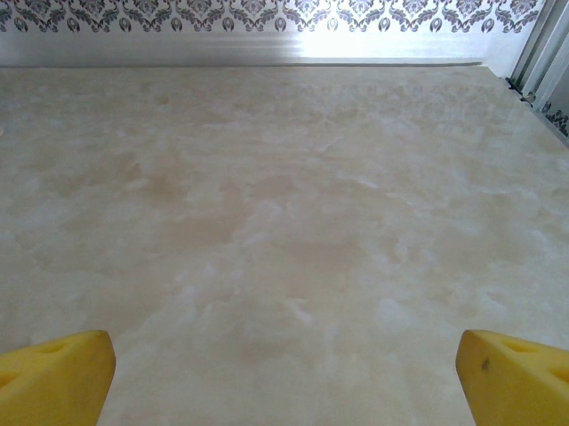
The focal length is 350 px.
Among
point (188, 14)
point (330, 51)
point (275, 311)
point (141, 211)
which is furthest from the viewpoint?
point (330, 51)

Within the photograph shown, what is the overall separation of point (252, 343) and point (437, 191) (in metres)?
0.18

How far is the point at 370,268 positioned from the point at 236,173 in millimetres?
128

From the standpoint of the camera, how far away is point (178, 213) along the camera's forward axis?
243mm

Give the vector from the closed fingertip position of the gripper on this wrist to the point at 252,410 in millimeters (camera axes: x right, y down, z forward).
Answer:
(-15, 52, 63)

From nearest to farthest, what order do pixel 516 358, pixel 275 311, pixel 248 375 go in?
1. pixel 516 358
2. pixel 248 375
3. pixel 275 311

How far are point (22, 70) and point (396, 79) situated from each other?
43.5cm

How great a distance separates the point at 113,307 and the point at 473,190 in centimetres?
25.5

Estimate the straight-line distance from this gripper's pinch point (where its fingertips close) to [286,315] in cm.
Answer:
9.7

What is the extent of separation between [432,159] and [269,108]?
160 mm

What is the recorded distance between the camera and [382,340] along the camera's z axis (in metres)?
0.18

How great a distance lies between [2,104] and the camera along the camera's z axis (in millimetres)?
353

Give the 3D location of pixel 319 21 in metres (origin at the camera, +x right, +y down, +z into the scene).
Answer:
(0.040, -0.223, 0.396)

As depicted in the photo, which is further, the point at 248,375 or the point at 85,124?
the point at 85,124

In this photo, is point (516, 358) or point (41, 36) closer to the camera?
point (516, 358)

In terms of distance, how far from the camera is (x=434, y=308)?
0.19m

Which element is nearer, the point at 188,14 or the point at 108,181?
the point at 108,181

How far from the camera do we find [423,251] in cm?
21.9

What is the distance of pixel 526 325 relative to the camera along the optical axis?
0.604ft

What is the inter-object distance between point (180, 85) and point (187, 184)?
17.0cm

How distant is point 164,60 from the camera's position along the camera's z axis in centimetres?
42.5

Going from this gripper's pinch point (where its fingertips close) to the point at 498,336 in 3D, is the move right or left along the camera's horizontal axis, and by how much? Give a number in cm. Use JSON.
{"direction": "right", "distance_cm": 5.1}

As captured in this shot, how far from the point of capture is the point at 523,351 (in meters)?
0.08

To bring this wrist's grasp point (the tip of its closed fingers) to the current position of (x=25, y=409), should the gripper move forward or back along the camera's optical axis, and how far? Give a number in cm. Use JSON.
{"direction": "back", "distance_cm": 3.0}

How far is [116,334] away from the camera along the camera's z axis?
0.18 metres

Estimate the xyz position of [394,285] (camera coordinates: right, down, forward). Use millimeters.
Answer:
(64, 40, 202)

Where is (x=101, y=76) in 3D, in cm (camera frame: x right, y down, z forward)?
(-21.0, -16.1, 39.7)
